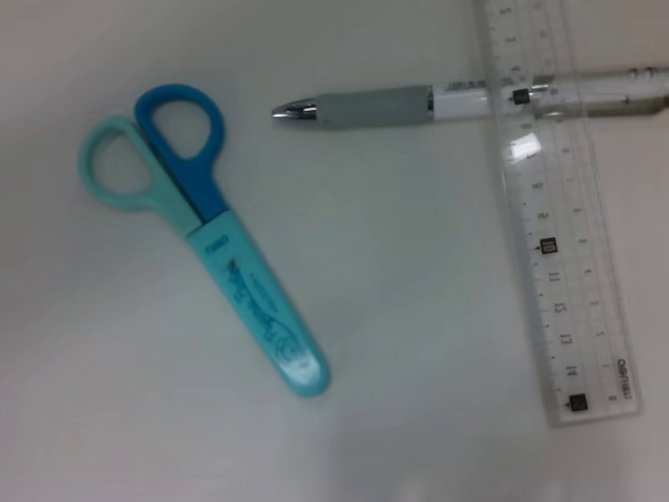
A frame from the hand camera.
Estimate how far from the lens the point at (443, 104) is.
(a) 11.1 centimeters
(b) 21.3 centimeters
(b)
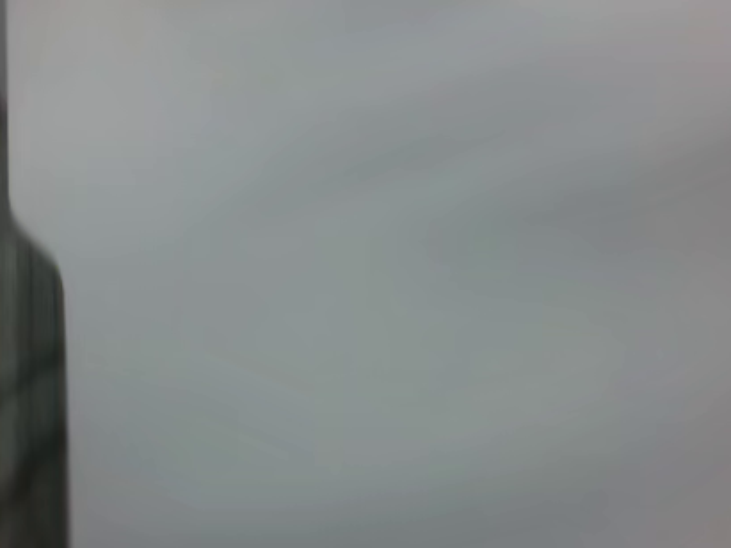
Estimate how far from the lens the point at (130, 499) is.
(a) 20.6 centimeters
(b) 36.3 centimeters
(b)
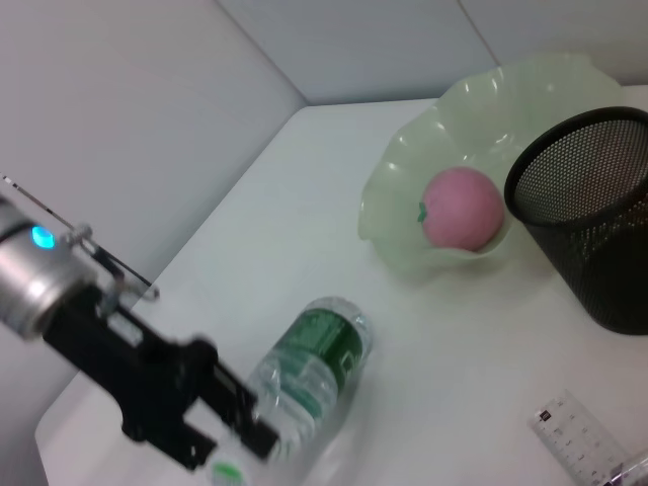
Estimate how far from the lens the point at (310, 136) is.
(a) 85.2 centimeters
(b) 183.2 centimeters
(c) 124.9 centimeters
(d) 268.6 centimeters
(a)
